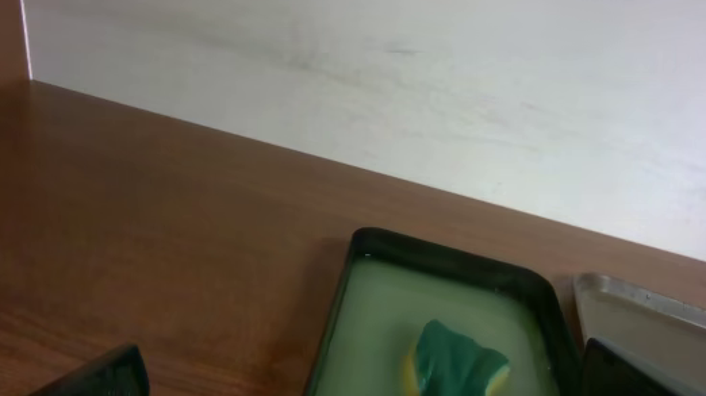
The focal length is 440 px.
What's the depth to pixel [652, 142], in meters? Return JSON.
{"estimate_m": 0.557}
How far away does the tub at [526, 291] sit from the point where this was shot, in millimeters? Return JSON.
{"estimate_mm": 401}
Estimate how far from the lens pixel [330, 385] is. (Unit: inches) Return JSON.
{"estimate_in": 11.1}
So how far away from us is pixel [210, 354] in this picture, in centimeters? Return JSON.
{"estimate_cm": 29.7}
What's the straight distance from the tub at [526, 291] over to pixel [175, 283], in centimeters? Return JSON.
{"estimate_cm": 30.8}
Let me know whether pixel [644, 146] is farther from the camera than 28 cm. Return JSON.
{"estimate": true}
